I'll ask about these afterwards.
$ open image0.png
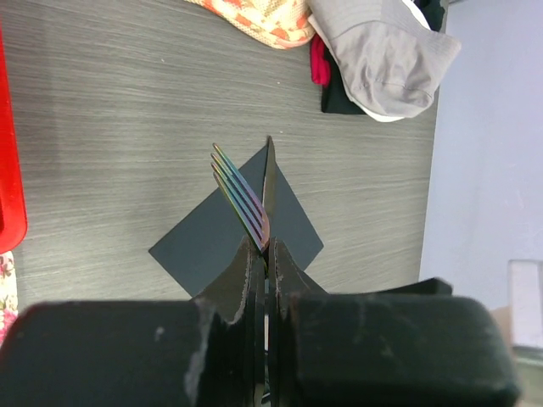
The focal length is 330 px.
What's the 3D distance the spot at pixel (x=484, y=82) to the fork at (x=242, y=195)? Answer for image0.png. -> Around 71.9 centimeters.
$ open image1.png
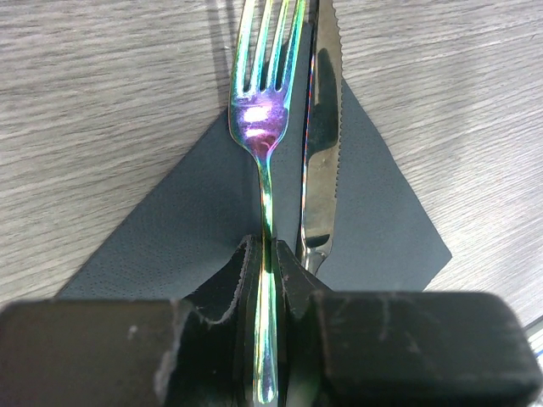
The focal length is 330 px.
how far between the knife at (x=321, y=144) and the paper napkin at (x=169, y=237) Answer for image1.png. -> About 7.4 centimeters.
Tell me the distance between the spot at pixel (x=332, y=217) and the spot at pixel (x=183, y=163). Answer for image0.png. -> Roughly 26.7 centimeters.
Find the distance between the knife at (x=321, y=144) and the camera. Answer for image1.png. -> It's roughly 14.2 centimeters from the lens.
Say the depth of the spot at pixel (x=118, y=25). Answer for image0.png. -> Depth: 31.8 centimeters.
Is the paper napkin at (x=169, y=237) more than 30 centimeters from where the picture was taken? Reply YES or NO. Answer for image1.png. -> NO
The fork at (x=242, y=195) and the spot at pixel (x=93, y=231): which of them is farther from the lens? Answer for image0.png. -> The spot at pixel (x=93, y=231) is deeper.
